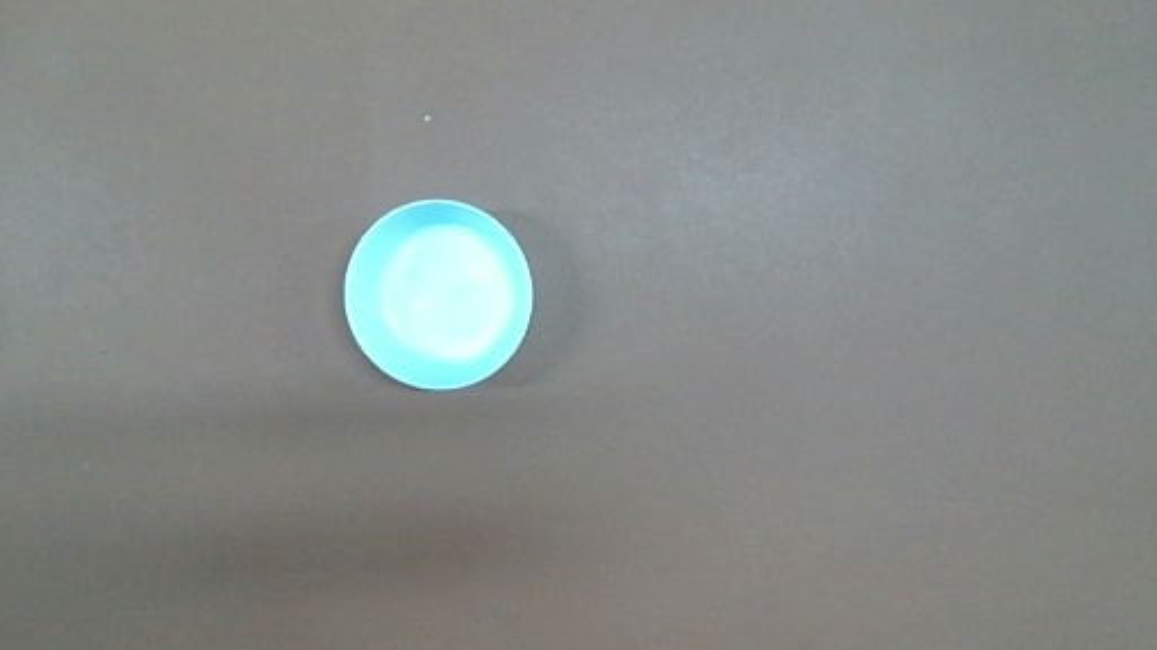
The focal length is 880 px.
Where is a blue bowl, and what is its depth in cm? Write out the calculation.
Location: (442, 296)
Endpoints: (344, 295), (533, 295)
Apparent size = 533 - 344 = 189 px
True size ≈ 12.2 cm
Depth = focal length × true size / apparent size = 880 × 12.2 / 189 = 56.8 cm
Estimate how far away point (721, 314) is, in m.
0.598
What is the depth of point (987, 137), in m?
0.573
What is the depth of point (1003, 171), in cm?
57.6
